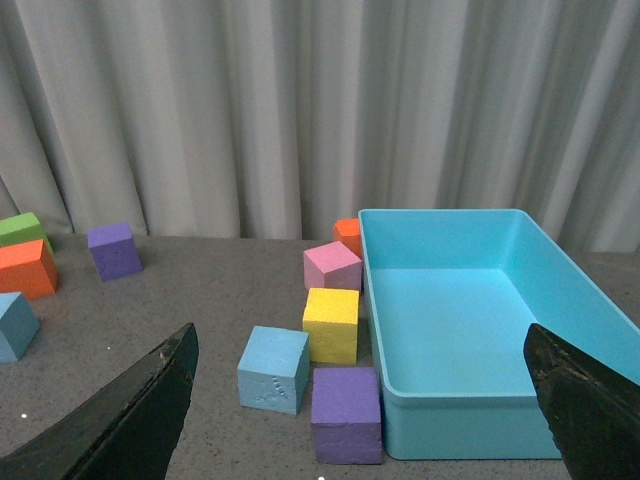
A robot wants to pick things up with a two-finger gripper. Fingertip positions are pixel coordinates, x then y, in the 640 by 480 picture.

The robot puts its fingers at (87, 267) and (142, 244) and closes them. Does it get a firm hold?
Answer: Yes

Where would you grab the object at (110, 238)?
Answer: [[86, 258], [141, 244]]

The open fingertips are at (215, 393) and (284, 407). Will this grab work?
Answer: No

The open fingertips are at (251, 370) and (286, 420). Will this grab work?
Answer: No

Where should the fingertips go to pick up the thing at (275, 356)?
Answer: [[234, 373], [318, 372]]

